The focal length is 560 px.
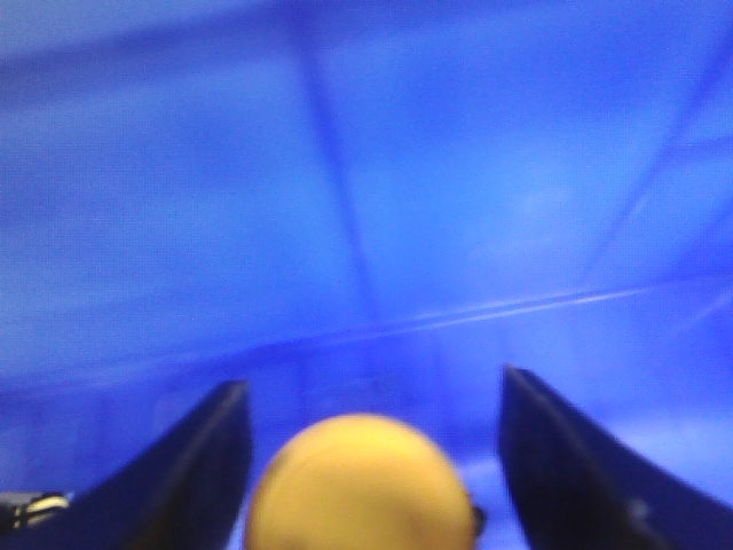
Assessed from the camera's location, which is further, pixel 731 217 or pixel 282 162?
pixel 731 217

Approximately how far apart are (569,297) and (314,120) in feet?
0.40

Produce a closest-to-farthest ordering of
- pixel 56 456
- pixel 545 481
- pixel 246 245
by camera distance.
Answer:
1. pixel 545 481
2. pixel 246 245
3. pixel 56 456

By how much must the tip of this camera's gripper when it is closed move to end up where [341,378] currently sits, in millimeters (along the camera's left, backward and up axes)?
(10, -67, -6)

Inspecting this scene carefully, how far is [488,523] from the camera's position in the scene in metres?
0.16

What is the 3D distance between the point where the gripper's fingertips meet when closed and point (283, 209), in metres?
0.05

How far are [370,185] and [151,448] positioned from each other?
62mm

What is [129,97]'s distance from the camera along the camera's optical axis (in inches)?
3.36

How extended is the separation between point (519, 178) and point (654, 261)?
77 mm

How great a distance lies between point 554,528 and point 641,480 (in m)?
0.02

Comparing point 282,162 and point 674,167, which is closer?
point 282,162

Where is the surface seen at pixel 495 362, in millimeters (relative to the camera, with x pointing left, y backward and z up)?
(-43, -182, -32)

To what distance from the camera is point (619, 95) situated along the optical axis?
0.10 meters

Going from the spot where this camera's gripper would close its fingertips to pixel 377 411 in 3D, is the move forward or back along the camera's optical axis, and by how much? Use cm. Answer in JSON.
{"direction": "forward", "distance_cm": 6.2}

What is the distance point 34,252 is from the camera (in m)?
0.12

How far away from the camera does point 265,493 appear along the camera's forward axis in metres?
0.10

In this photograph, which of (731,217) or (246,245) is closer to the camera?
(246,245)

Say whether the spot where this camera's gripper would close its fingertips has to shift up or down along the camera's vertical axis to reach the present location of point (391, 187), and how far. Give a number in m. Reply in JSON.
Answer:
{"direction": "up", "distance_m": 0.047}

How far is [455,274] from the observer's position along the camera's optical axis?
0.517 feet

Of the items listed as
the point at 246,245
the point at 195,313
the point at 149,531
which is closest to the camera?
the point at 149,531

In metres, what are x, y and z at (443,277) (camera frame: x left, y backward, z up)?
(-0.023, -0.159, -0.004)

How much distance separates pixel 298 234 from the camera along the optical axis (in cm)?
12.6

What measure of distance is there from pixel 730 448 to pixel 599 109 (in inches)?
4.71

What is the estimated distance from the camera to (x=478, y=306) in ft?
0.60

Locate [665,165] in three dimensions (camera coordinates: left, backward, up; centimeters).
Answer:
(-6.7, -12.6, 2.1)

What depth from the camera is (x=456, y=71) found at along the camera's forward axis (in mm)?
91

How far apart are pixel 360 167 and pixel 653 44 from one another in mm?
53
